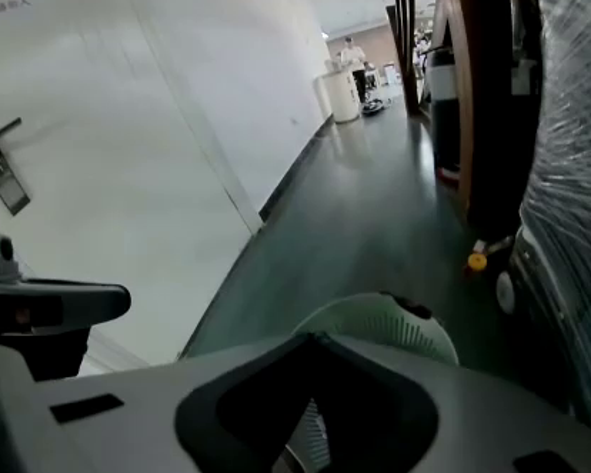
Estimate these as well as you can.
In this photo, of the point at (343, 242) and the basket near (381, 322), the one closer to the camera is the basket near (381, 322).
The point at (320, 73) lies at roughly 3.076 m from the camera.
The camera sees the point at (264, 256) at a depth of 1.174 m.
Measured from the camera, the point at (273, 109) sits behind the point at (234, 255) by 0.464 m.
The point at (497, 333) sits 0.453 m from the camera.
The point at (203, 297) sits 1.001 m from the camera.
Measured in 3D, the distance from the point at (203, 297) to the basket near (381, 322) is 0.850 m.
